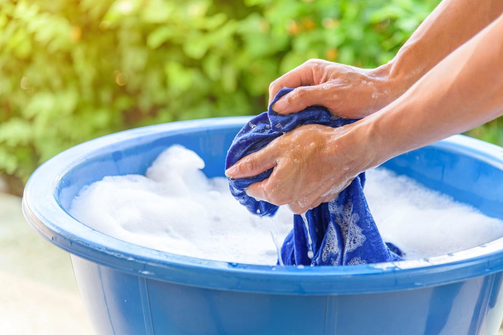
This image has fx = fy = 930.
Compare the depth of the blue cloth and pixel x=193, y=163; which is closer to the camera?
The blue cloth.
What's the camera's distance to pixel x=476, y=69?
75.8 cm.
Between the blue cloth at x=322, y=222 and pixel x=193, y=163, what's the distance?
24.4 cm.
